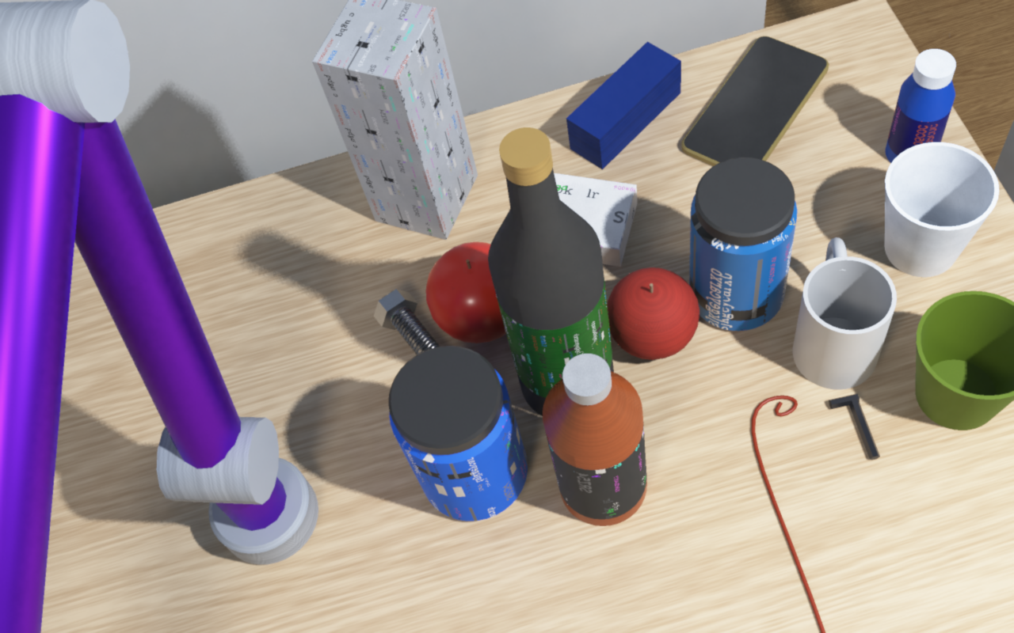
the bottle near <596, 441> distance from viewpoint (meters): 0.745
depth at the point at <163, 581> (meters): 0.887
the block near <624, 105> distance to camera (meters): 1.005
closer to camera (the point at <638, 200> vs the hex key near <859, 421>): hex key near <859, 421>
